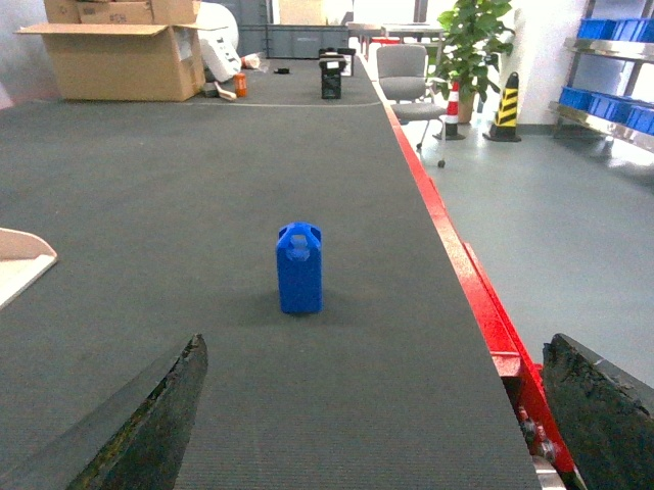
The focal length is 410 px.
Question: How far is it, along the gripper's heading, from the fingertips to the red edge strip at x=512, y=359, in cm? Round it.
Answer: about 22 cm

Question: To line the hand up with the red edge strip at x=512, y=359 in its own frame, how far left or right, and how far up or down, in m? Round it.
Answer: 0.16 m right, 0.22 m down

